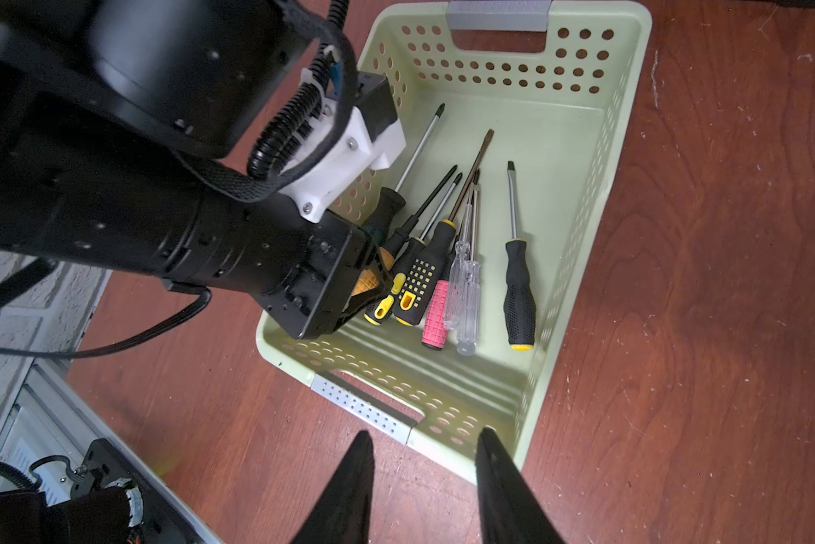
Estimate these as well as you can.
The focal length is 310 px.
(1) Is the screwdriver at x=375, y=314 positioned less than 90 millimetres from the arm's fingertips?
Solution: no
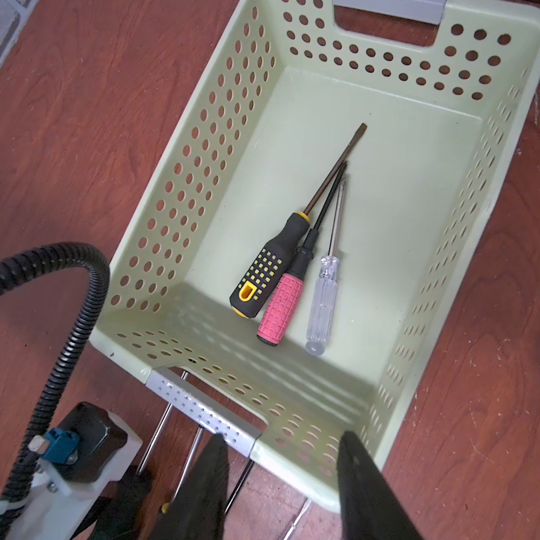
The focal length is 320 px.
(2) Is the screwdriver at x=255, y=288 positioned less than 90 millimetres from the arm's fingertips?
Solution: no
